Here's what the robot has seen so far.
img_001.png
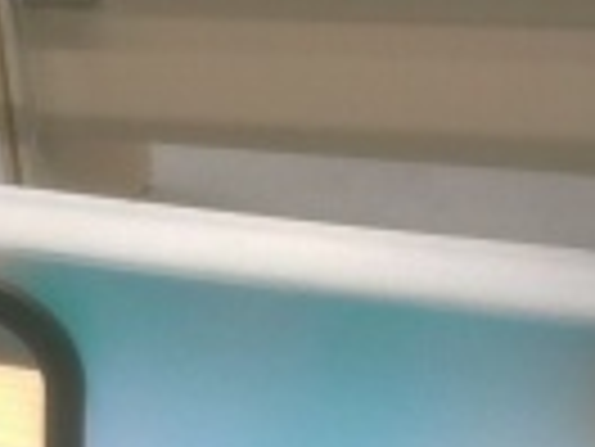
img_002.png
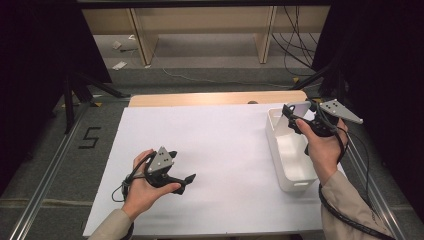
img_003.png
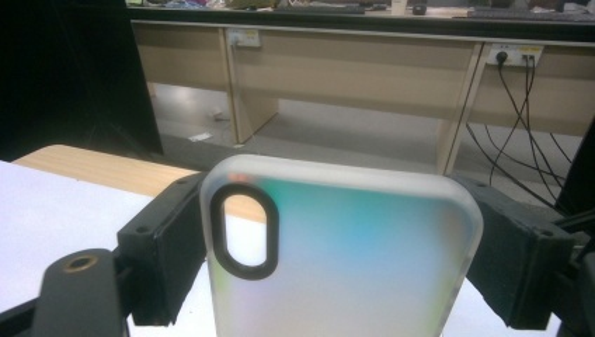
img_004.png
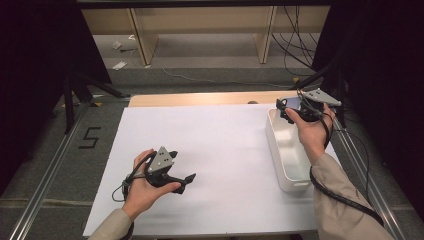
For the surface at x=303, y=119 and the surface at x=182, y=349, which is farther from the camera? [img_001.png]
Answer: surface at x=303, y=119
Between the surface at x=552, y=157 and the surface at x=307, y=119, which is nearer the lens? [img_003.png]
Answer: surface at x=552, y=157
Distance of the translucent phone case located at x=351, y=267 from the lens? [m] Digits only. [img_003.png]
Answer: 0.08
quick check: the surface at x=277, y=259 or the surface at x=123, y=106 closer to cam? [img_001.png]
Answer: surface at x=277, y=259
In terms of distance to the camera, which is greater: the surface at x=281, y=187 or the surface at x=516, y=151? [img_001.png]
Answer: surface at x=281, y=187
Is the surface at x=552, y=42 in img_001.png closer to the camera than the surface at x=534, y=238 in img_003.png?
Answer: No.
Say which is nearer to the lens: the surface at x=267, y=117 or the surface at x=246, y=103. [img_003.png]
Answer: surface at x=246, y=103
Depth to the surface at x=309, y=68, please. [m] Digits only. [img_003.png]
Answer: 1.52
